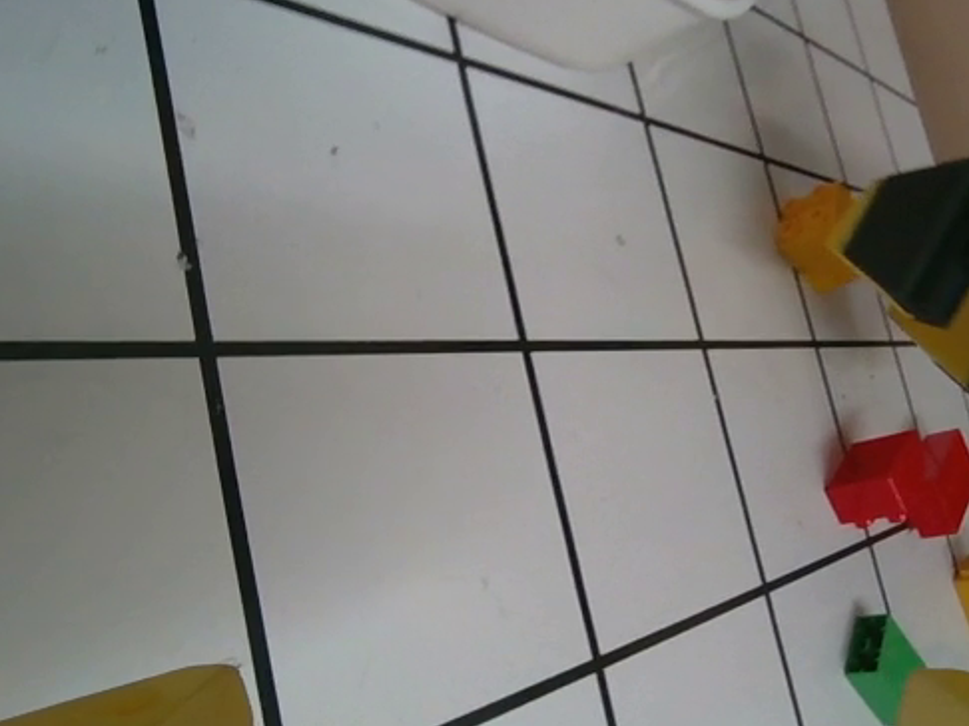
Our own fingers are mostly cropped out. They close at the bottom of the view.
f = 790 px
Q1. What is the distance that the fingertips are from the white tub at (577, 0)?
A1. ~23.1 cm.

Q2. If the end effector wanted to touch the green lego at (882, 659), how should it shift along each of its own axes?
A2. 13.4 cm to the right / 16.8 cm down / 18.6 cm forward.

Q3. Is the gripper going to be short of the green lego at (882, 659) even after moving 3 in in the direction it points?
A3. Yes.

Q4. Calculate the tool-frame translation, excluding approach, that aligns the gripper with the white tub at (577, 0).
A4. 0.2 cm to the right / 8.1 cm up.

